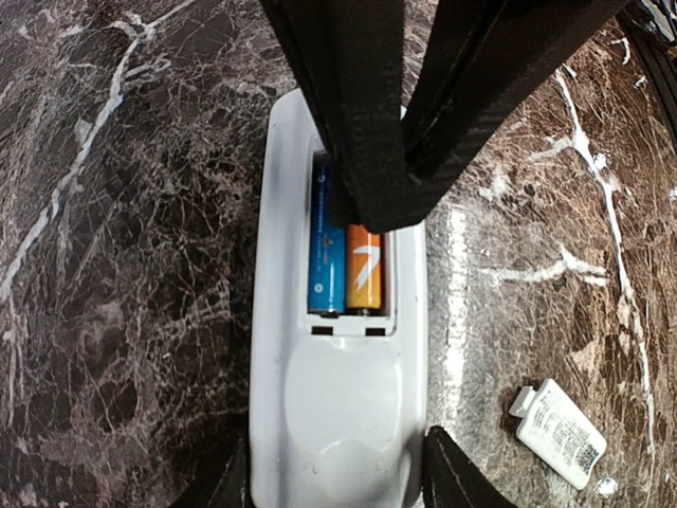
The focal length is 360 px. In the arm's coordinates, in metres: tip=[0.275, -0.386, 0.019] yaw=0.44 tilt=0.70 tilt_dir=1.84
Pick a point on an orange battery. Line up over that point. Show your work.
Orange battery: at (363, 295)
Going straight down, the gripper lands at: (338, 448)
Error right in the image ≈ 0.006 m
Error up in the image ≈ 0.043 m
Image right, in the arm's axes = (cos(yaw), sin(yaw)) = (cos(0.44), sin(0.44)) = (0.905, 0.426)
Image up, in the arm's axes = (-sin(yaw), cos(yaw)) = (-0.426, 0.905)
Move = error right × image right + error up × image up = 0.006 × (0.905, 0.426) + 0.043 × (-0.426, 0.905) = (-0.013, 0.041) m
Target = tip + move = (0.275, -0.386) + (-0.013, 0.041) = (0.262, -0.345) m
Distance to move = √((-0.013)² + 0.041²) = 0.043 m
Already lined up (within 0.02 m)? 0.043 ≥ 0.02, so no
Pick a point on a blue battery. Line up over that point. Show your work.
Blue battery: at (328, 240)
Going straight down, the gripper lands at: (338, 448)
Error right in the image ≈ -0.004 m
Error up in the image ≈ 0.057 m
Image right, in the arm's axes = (cos(yaw), sin(yaw)) = (cos(0.44), sin(0.44)) = (0.905, 0.426)
Image up, in the arm's axes = (-sin(yaw), cos(yaw)) = (-0.426, 0.905)
Move = error right × image right + error up × image up = -0.004 × (0.905, 0.426) + 0.057 × (-0.426, 0.905) = (-0.028, 0.050) m
Target = tip + move = (0.275, -0.386) + (-0.028, 0.050) = (0.247, -0.336) m
Distance to move = √((-0.028)² + 0.050²) = 0.057 m
Already lined up (within 0.02 m)? 0.057 ≥ 0.02, so no
